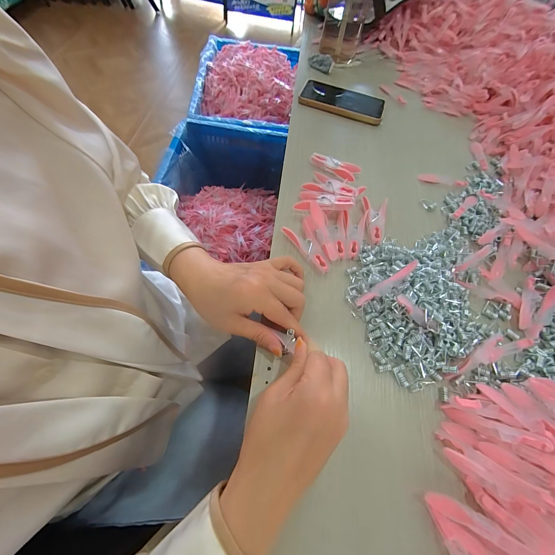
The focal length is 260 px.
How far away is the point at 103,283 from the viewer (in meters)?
0.219

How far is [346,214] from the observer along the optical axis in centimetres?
35.0

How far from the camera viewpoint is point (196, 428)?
0.386m

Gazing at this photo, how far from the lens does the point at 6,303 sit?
5.83 inches

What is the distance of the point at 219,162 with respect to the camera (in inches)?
42.06

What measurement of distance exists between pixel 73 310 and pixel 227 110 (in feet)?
3.635

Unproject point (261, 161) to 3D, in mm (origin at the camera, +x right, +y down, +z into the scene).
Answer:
(-64, -464, 1050)

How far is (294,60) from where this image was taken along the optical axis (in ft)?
4.124

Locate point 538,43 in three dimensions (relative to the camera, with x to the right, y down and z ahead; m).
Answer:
(0.521, -0.467, 0.522)

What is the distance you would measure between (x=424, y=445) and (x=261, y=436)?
0.166 meters

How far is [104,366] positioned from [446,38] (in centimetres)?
89.6

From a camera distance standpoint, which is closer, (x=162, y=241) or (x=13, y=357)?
(x=13, y=357)

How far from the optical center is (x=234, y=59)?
111.8cm

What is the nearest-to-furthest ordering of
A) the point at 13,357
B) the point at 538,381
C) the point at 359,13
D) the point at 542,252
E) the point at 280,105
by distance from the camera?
the point at 13,357
the point at 538,381
the point at 542,252
the point at 359,13
the point at 280,105

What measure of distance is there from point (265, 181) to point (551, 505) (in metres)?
1.111

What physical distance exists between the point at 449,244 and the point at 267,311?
0.269 meters

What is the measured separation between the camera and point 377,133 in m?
0.471

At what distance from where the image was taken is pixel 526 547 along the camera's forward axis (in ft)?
0.655

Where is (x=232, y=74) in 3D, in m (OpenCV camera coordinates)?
(-0.187, -0.840, 1.082)

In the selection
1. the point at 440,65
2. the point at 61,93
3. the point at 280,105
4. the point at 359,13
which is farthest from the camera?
the point at 280,105

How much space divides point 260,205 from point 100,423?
835 mm

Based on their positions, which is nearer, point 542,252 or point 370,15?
point 542,252

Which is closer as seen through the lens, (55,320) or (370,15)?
(55,320)
